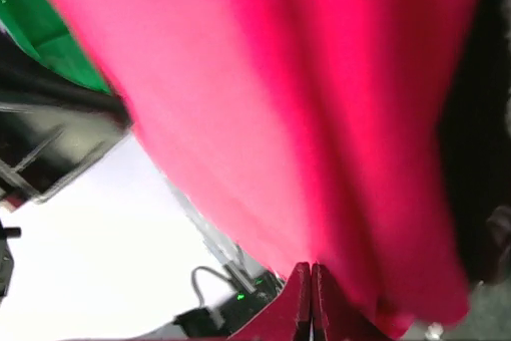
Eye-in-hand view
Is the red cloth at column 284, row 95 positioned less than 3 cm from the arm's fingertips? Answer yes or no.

no

